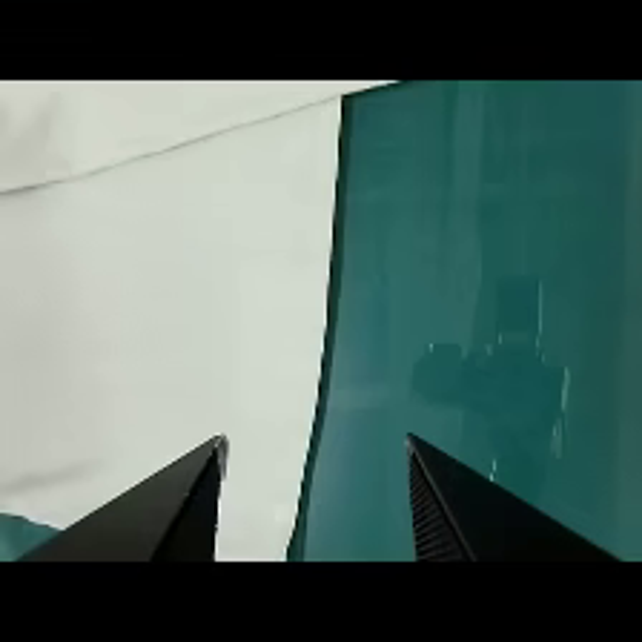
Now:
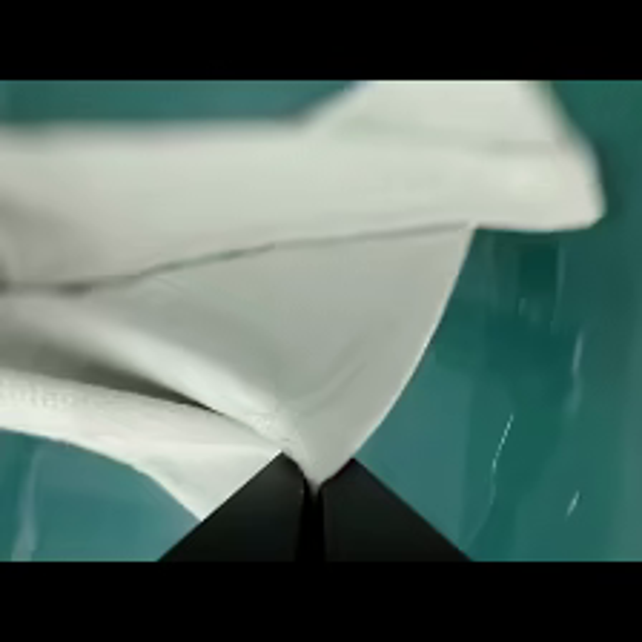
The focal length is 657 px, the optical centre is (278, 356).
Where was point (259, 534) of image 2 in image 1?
on the gripper
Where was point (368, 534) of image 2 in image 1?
on the gripper
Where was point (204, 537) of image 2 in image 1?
on the gripper
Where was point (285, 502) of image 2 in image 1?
on the gripper
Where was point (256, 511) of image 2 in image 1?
on the gripper
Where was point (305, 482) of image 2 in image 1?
on the gripper
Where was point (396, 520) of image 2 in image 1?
on the gripper
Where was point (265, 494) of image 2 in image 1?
on the gripper
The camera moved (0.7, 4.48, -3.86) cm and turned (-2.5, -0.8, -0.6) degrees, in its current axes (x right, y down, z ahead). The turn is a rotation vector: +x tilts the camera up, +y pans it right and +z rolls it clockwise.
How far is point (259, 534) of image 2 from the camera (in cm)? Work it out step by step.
Same point in image 1: it moves with the camera, so can't triangulate
Depth by eye ≈ 11.2 cm
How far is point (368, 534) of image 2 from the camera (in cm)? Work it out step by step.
Same point in image 1: it moves with the camera, so can't triangulate
Depth by eye ≈ 11.6 cm
